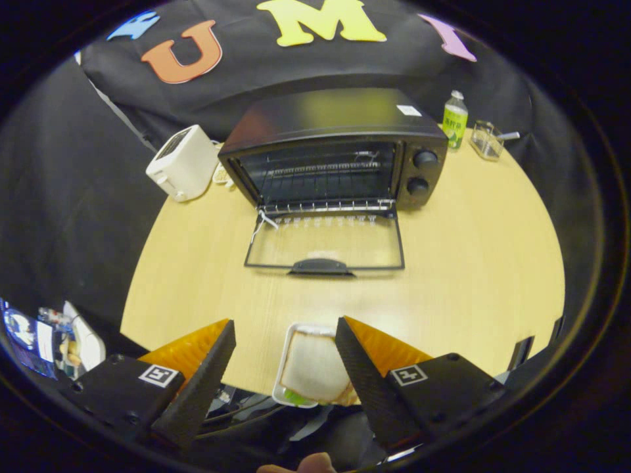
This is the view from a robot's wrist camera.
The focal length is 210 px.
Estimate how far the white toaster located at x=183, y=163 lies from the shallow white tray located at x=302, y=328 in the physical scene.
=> about 46.5 centimetres
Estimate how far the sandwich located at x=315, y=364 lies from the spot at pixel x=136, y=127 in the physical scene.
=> about 107.4 centimetres
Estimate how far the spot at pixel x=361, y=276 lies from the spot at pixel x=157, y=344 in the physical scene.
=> about 43.6 centimetres
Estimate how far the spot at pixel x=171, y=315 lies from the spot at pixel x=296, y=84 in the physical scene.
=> about 78.2 centimetres
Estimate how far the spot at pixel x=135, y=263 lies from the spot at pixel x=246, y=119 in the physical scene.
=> about 62.4 centimetres
